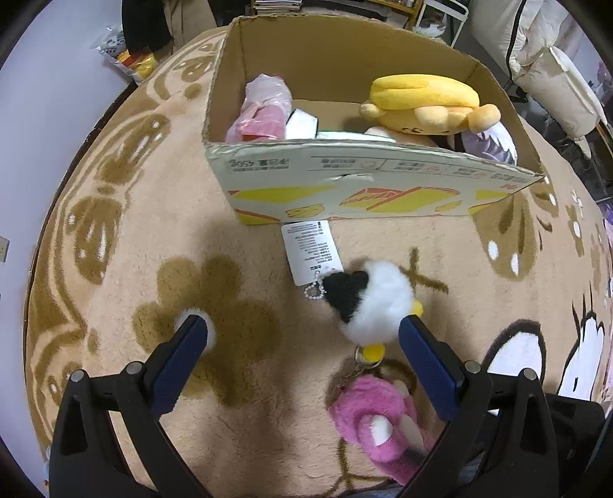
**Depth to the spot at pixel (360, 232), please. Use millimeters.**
Approx. 195 millimeters.

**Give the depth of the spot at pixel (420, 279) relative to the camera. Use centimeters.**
Approx. 18.8 centimeters.

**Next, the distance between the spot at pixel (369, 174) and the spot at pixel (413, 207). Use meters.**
Approx. 0.079 meters.

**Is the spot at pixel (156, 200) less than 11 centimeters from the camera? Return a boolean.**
False

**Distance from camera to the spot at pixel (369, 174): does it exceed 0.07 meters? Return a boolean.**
True

